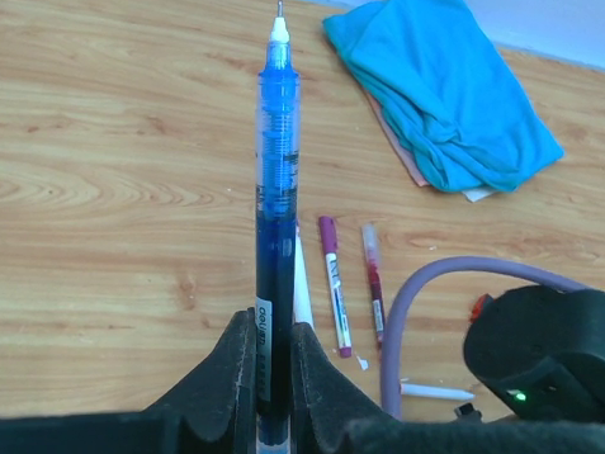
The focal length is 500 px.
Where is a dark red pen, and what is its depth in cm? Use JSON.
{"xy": [369, 236], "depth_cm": 50.1}
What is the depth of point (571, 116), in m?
0.703
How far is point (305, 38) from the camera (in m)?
0.611
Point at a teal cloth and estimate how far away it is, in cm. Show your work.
Pixel: (415, 47)
Edge pixels: (383, 1), (511, 190)
Size in pixels = sqrt((511 - 383)^2 + (190 - 1)^2) = 228 px
Actual size: about 28.2 cm
Depth = focal length * actual size / size in pixels = 500 * 28.2 / 228 = 61.8 cm
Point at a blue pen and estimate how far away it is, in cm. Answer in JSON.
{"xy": [279, 85], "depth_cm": 10.3}
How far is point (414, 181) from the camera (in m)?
0.559
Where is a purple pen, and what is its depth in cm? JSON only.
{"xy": [325, 223], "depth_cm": 48.8}
